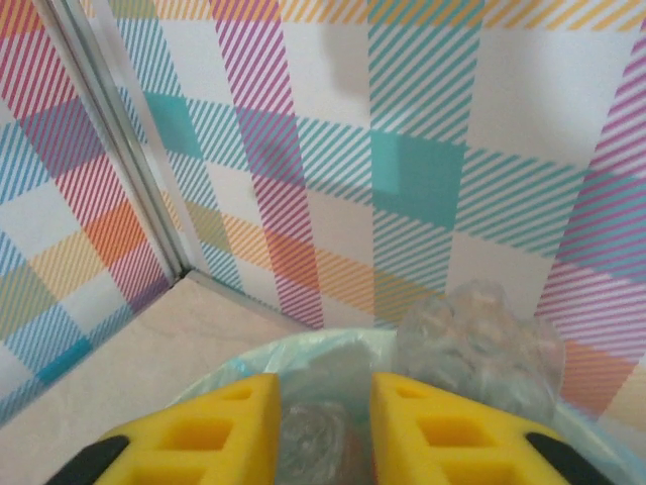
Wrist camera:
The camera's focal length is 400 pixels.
(1) Let me know the depth of pixel [507, 278].
A) 37.3 cm
B) 17.1 cm
C) 7.8 cm
D) 81.5 cm
Solution: A
(2) Depth-wise, which is further back, pixel [427, 331] or pixel [466, 16]?
A) pixel [466, 16]
B) pixel [427, 331]
Solution: A
(3) What depth would a depth sensor at the camera report for pixel [396, 67]?
A) 48.2 cm
B) 31.6 cm
Solution: B
